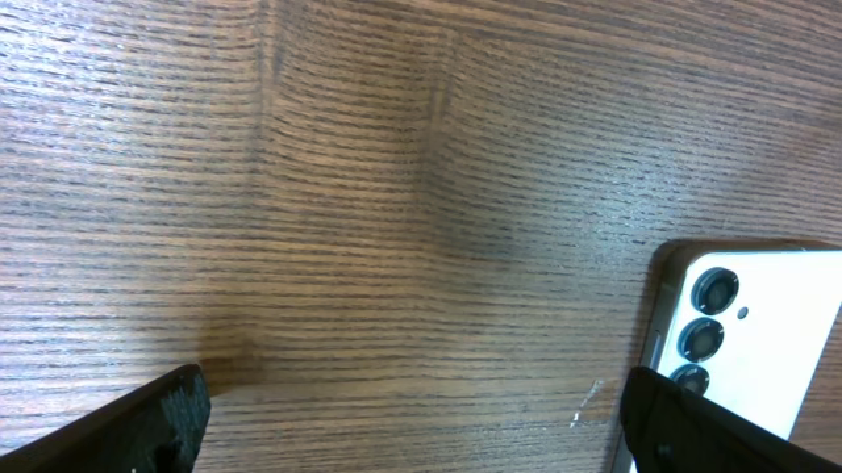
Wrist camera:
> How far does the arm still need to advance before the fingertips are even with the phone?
About 3.8cm
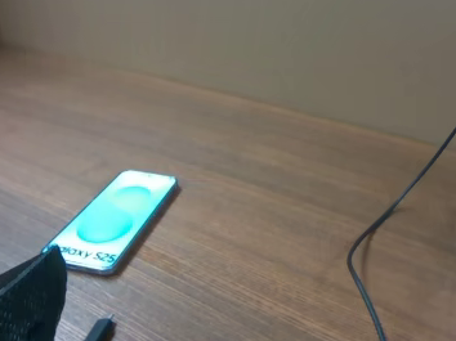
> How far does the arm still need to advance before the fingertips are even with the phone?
About 21.7cm
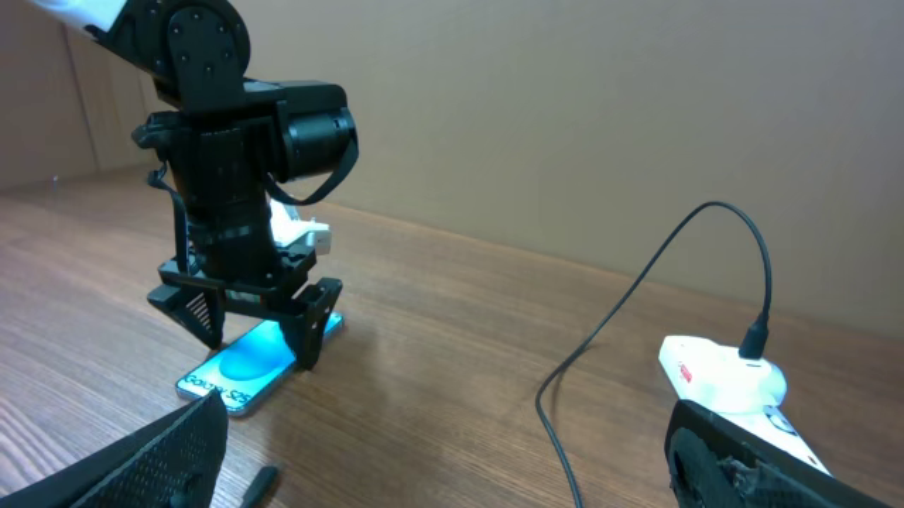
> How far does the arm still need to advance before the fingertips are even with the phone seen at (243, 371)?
About 22.6cm
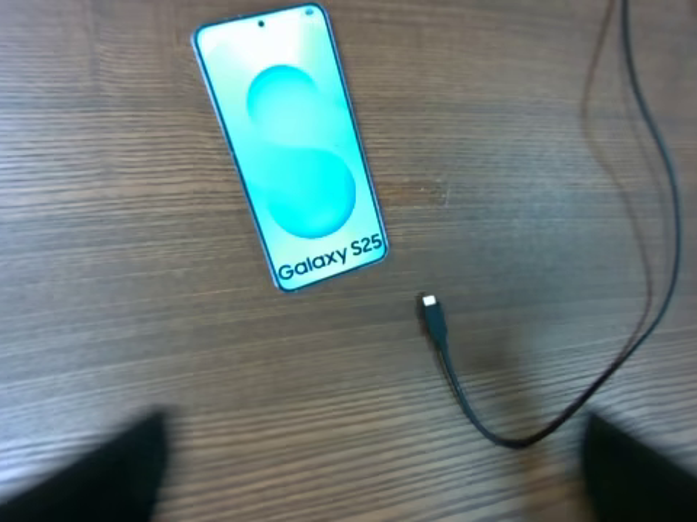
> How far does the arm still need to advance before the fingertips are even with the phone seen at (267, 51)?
About 19.3cm
